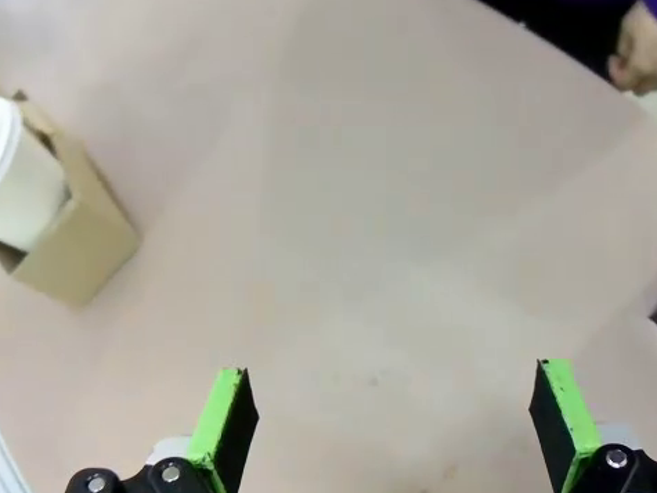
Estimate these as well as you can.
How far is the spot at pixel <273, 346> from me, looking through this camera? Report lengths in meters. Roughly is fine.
~0.35m
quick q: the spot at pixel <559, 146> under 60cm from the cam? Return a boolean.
true
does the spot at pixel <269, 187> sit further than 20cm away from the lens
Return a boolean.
true
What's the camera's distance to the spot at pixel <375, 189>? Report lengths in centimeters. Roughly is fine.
~38cm
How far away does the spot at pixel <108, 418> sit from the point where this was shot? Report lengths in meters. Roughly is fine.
~0.36m
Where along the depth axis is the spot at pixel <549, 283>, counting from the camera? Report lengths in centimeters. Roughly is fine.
~32cm
